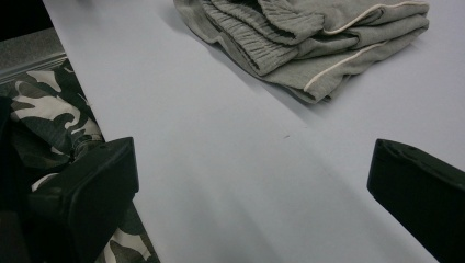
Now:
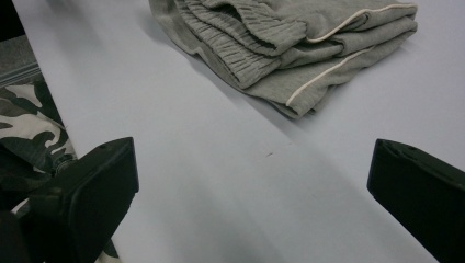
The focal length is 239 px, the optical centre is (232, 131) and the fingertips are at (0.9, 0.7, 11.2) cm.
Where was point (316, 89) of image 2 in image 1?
[332, 77]
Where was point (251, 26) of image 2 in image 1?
[271, 17]
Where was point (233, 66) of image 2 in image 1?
[252, 53]
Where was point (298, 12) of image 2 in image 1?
[314, 7]
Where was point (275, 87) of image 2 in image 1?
[293, 74]
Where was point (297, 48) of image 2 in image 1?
[314, 39]
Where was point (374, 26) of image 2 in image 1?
[388, 22]
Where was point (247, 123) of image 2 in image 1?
[264, 107]
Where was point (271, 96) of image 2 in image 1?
[289, 82]
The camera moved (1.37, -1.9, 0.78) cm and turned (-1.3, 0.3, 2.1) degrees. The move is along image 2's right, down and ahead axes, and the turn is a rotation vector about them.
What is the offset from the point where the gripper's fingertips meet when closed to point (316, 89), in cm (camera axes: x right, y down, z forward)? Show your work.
In image 1: (332, 77)
Lens distortion: small
Without the rotation = (332, 77) rotated by (1.3, -0.3, -2.1) degrees = (329, 68)
Shift in y = 68 − 89 = -21 px
Pixels from centre = 68 − 131 = -63 px
Depth = (focal length × move down − pixels from centre × move ahead) ÷ shift = (239 × (-1.9) − (-63) × 0.78) ÷ (-21) = (-454.1 − (-49.14)) ÷ (-21) = -404.96 ÷ (-21) = 19.3 cm
Right of the camera = (x − centre x) × depth ÷ focal length = (316 − 232) × 19.3 ÷ 239 = 6.8 cm
Down from the camera = (y − centre y) × depth ÷ focal length = (89 − 131) × 19.3 ÷ 239 = -3.4 cm
Offset = (right, down, depth) − fingertips = (6.8, -3.4, 19.3) − (0.9, 0.7, 11.2) = (5.9, -4.1, 8.1) cm
If I closed now, would that point be between the fingertips? no
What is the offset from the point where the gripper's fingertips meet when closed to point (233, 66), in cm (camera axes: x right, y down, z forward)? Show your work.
In image 1: (252, 53)
Lens distortion: small
Without the rotation = (252, 53) rotated by (1.3, -0.3, -2.1) degrees = (248, 46)
Shift in y = 46 − 66 = -20 px
Pixels from centre = 46 − 131 = -85 px
Depth = (focal length × move down − pixels from centre × move ahead) ÷ shift = (239 × (-1.9) − (-85) × 0.78) ÷ (-20) = (-454.1 − (-66.3)) ÷ (-20) = -387.8 ÷ (-20) = 19.4 cm
Right of the camera = (x − centre x) × depth ÷ focal length = (233 − 232) × 19.4 ÷ 239 = 0.1 cm
Down from the camera = (y − centre y) × depth ÷ focal length = (66 − 131) × 19.4 ÷ 239 = -5.3 cm
Offset = (right, down, depth) − fingertips = (0.1, -5.3, 19.4) − (0.9, 0.7, 11.2) = (-0.8, -6.0, 8.2) cm
If I closed now, would that point be between the fingertips? no
